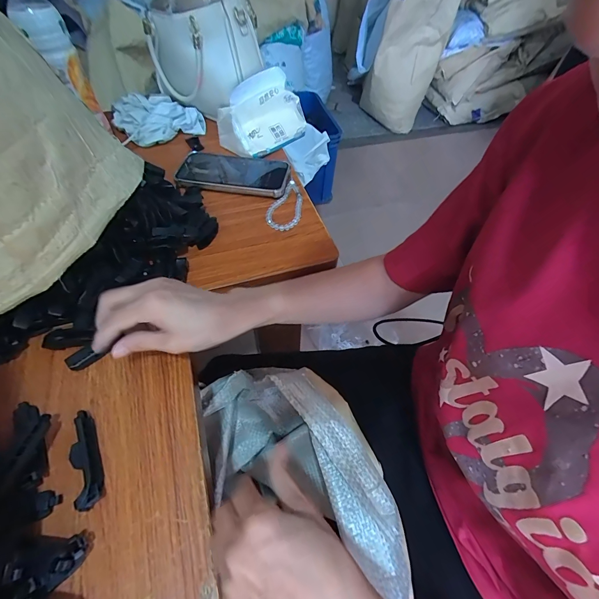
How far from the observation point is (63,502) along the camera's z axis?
0.247 meters

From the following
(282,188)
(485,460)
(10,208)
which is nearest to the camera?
(485,460)

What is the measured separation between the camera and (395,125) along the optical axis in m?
1.739

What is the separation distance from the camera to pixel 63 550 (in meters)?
0.214

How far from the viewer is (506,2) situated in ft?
4.613

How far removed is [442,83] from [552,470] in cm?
199.0

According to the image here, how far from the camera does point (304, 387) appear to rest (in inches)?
13.88

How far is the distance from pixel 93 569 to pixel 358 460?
224 millimetres

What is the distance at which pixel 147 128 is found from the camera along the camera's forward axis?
53.5 cm

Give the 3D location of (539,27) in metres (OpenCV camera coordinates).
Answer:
(1.116, -1.265, 1.475)

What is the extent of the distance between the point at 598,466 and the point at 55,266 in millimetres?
417

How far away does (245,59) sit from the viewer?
534mm

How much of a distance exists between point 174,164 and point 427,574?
2.341 feet

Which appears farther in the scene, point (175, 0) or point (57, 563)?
point (175, 0)

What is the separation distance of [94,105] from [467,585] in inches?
32.20

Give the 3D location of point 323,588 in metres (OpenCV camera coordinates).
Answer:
(0.013, 0.164, 0.179)

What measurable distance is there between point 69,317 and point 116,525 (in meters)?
0.207

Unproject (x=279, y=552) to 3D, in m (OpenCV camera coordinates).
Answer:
(-0.012, 0.151, 0.189)

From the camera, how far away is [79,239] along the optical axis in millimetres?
311

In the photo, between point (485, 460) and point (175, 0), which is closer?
point (485, 460)

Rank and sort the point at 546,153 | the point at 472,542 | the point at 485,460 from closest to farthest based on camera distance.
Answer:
1. the point at 546,153
2. the point at 485,460
3. the point at 472,542

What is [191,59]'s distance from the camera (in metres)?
0.566

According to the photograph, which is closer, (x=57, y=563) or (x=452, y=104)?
(x=57, y=563)
